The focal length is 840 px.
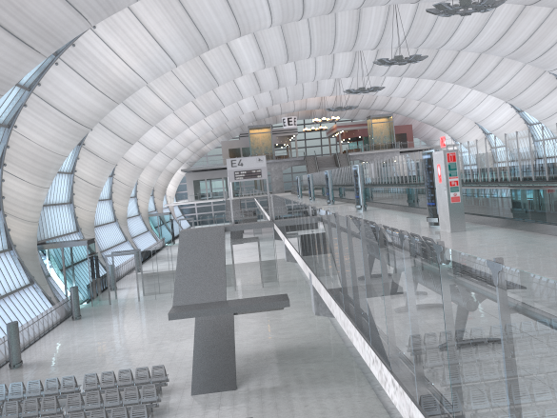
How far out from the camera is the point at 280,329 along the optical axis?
37597mm

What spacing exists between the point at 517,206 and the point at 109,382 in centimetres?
1585

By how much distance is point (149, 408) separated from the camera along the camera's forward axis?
81.6 ft

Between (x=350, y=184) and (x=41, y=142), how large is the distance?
21.0m

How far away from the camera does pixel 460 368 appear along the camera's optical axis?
3931 millimetres

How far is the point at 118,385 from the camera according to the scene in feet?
91.8

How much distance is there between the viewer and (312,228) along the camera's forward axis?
12.4 meters

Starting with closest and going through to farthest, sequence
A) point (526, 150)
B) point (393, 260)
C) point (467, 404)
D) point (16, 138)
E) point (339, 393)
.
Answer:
point (467, 404) → point (393, 260) → point (526, 150) → point (339, 393) → point (16, 138)

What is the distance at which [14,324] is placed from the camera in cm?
3553

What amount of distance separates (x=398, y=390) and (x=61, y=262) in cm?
4914

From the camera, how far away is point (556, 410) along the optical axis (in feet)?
8.74

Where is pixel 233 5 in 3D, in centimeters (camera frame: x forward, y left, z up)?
(4565, 242, 1106)

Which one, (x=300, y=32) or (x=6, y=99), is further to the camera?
(x=300, y=32)

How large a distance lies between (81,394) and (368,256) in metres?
20.6

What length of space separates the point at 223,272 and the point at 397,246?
23.8 meters

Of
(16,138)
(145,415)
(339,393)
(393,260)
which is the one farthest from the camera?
(16,138)

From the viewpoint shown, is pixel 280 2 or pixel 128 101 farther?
pixel 128 101

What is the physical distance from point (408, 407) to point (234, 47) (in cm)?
5906

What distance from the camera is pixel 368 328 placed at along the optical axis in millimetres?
7190

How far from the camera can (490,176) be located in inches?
960

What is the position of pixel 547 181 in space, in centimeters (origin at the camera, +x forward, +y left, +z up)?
(1890, -616, 62)

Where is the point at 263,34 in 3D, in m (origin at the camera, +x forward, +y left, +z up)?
(62.54, 1.13, 12.96)

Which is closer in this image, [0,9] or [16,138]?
[0,9]
